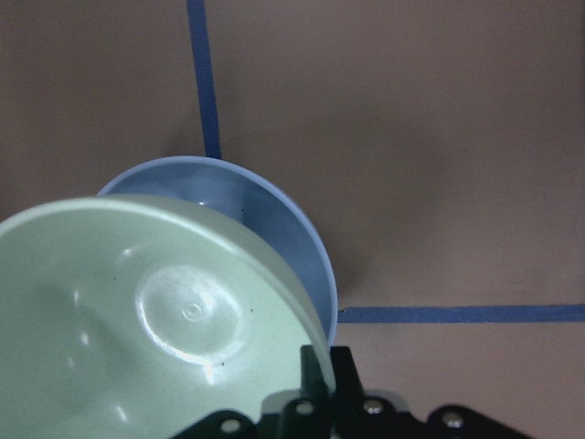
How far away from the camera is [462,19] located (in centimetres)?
21.1

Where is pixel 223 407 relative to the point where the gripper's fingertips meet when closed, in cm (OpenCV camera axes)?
(-4.2, 2.2, 2.1)

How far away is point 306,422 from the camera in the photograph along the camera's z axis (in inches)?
4.20

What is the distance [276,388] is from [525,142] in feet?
0.56

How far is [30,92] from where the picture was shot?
265 mm

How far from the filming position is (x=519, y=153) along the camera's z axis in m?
0.22

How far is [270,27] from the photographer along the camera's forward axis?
0.23 metres

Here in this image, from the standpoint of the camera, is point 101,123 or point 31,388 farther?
point 101,123

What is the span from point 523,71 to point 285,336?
6.79 inches

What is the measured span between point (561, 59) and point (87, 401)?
0.26 metres

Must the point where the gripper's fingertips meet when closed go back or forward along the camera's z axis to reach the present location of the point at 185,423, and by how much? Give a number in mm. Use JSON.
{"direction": "forward", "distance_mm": 20}

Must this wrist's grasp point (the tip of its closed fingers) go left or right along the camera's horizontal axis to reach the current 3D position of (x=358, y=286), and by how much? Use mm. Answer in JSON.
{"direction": "right", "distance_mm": 26}

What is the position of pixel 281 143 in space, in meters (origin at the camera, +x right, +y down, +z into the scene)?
(-0.007, -0.044, 0.240)

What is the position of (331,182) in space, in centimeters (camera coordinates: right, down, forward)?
(2.1, -2.2, 23.9)

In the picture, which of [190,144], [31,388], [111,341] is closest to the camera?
[31,388]

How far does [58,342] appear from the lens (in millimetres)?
165

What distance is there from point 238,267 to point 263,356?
0.130 ft

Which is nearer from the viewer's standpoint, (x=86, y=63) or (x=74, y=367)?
(x=74, y=367)

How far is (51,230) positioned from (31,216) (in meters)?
0.01

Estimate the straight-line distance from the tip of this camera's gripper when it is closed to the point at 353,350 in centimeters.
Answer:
10.1

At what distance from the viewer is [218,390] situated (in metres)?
0.18

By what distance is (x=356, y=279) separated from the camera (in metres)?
0.25

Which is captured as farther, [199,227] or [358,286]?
[358,286]

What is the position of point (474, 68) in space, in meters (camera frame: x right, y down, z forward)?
(0.091, -0.077, 0.214)

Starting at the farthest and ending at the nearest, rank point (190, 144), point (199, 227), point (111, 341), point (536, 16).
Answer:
point (190, 144) > point (536, 16) > point (111, 341) > point (199, 227)

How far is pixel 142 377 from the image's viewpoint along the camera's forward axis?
0.18 metres

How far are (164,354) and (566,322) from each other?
0.21 m
